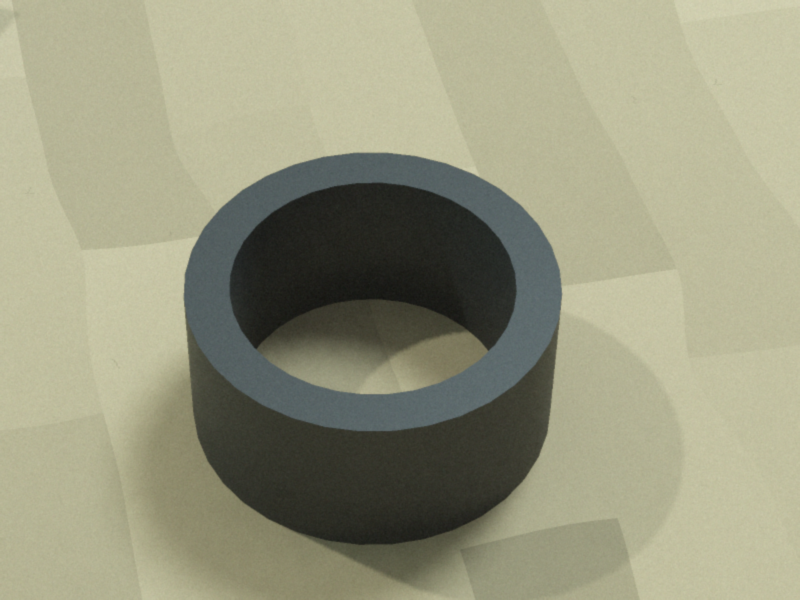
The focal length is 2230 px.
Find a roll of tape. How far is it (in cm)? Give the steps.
Pixel: (372, 254)
Opposite edges: (373, 152), (373, 544)
Span in the image = 544 - 152 = 392 px
Actual span ~ 11.0 cm
Depth = focal length * actual span / span in the image = 2230 * 11.0 / 392 = 62.6 cm
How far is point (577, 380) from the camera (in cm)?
63.1
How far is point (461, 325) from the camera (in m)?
0.644
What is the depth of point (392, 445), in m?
0.561
